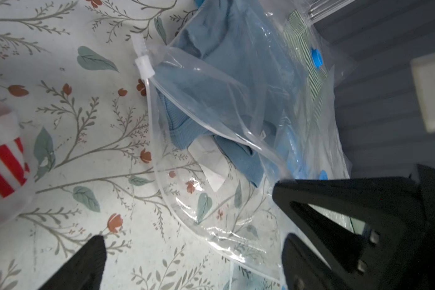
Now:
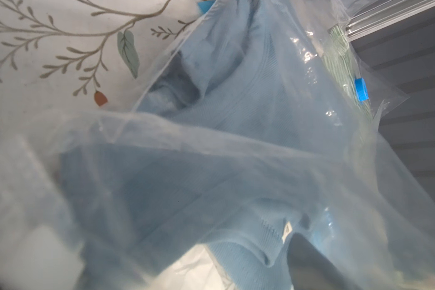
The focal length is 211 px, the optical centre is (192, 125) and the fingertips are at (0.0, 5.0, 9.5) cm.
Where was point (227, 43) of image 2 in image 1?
[215, 26]
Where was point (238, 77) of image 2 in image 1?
[223, 47]
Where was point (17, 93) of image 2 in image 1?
[118, 47]
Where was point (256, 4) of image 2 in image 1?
[231, 1]
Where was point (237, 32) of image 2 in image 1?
[221, 19]
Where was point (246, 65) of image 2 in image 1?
[227, 39]
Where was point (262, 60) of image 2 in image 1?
[237, 36]
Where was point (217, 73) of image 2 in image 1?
[210, 45]
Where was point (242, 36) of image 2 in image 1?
[224, 21]
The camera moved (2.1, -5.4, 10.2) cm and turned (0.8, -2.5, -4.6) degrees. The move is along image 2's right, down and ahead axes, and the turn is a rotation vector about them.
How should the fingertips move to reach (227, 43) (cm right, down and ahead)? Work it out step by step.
Match in image 1: (215, 26)
Lens distortion: small, but non-square pixels can throw off triangulation
Depth by eye ≈ 16.7 cm
Right of the camera ≈ 2.8 cm
Down from the camera ≈ -6.1 cm
Offset = (right, down, depth) - fingertips = (2.8, -6.1, 16.7) - (0.0, 5.0, 9.5) = (2.8, -11.1, 7.2) cm
If I closed now, would that point be between the fingertips? no
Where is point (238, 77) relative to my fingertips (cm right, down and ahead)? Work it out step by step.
Match in image 1: (223, 47)
Lens distortion: small, but non-square pixels can throw off triangulation
Depth by eye ≈ 16.0 cm
Right of the camera ≈ 3.5 cm
Down from the camera ≈ -3.4 cm
Offset = (right, down, depth) - fingertips = (3.5, -3.4, 16.0) - (0.0, 5.0, 9.5) = (3.5, -8.4, 6.5) cm
If I closed now, would that point be between the fingertips? no
